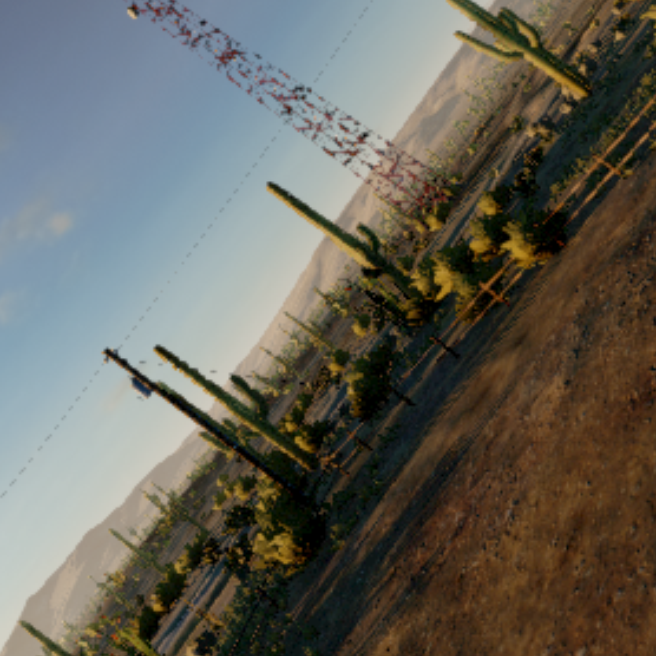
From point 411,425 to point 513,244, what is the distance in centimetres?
632

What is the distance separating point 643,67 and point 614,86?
3.25 meters

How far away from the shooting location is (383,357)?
110ft

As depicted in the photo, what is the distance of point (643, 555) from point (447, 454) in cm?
963

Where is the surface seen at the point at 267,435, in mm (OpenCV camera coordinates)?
(-2518, 4333, 35473)

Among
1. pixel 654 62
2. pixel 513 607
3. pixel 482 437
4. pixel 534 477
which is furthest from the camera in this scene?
pixel 654 62

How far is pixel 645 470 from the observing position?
335 inches

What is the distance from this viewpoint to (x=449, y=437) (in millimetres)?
17926

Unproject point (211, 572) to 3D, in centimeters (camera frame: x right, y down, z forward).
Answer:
(-719, 1475, 5290)

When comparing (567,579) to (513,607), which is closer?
(567,579)

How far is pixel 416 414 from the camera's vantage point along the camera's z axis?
23.4 meters

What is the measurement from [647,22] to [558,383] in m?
28.1

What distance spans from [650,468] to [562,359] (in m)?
5.00

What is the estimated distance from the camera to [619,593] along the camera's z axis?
768cm

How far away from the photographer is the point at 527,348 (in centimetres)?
1658

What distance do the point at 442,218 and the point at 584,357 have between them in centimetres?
6568

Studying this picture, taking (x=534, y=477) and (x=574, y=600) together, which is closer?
(x=574, y=600)

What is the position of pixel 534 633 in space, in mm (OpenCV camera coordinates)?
(2248, 3117, 8828)

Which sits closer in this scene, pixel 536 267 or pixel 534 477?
pixel 534 477

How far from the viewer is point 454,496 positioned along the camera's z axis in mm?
14769

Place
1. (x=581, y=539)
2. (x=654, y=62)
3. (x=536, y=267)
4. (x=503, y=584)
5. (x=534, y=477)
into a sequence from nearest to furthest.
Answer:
(x=581, y=539) → (x=503, y=584) → (x=534, y=477) → (x=536, y=267) → (x=654, y=62)

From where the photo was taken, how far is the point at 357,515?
2147 cm

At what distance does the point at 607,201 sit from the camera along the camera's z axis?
716 inches
